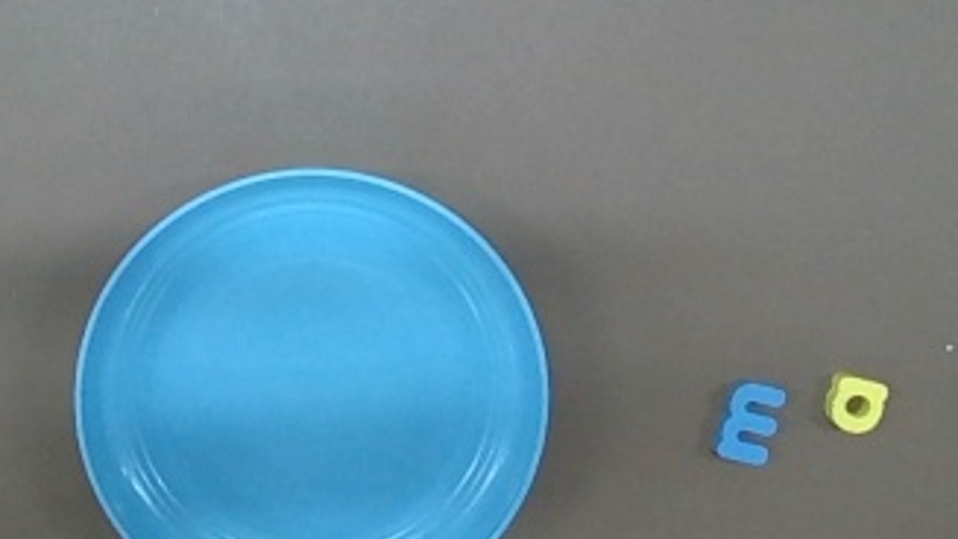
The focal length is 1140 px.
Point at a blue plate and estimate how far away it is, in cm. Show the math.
Pixel: (317, 367)
Endpoints: (77, 398), (546, 398)
Size in the image = 546 - 77 = 469 px
True size ≈ 19.7 cm
Distance = focal length · true size / size in the image = 1140 · 19.7 / 469 = 47.9 cm
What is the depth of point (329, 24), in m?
0.477
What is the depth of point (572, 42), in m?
0.484
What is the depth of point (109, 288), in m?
0.463
